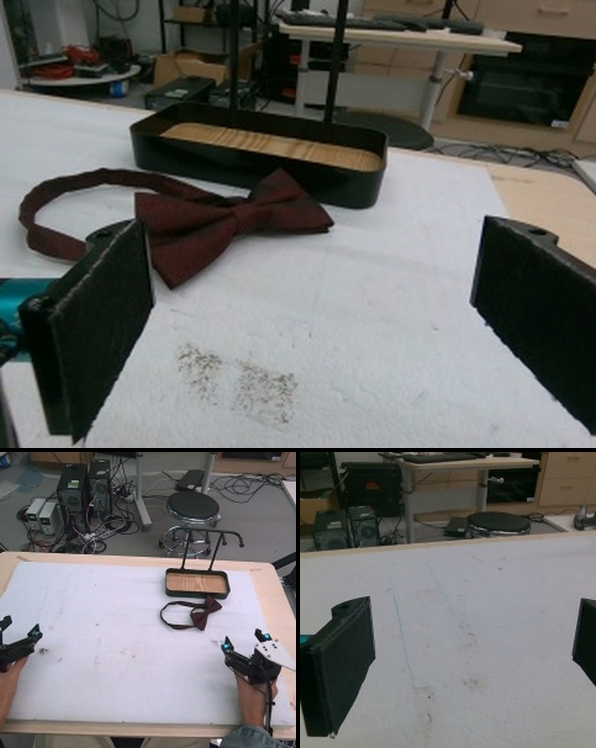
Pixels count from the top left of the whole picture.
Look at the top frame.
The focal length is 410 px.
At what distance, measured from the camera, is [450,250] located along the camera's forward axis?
0.261 metres

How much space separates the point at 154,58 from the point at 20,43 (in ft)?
2.819

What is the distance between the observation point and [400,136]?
45.09 inches

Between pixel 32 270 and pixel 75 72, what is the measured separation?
284.5 cm

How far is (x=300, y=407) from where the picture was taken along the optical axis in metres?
0.154

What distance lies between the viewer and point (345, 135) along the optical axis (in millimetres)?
367

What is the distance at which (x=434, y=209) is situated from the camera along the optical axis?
12.08 inches

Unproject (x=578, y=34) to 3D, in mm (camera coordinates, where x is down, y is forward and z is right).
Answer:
(-962, 2147, 1419)

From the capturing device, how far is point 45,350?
5.8 cm

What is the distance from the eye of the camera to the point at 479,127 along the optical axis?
2.438 m

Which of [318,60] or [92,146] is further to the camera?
[318,60]

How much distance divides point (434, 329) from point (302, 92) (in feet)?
5.680

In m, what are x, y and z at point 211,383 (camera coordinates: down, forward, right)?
(0.063, 0.158, -0.034)

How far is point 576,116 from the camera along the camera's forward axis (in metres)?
2.300

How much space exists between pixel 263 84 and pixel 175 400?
2.868 metres

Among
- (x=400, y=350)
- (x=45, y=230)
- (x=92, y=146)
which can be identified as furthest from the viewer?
(x=92, y=146)

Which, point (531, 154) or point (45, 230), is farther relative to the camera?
point (531, 154)
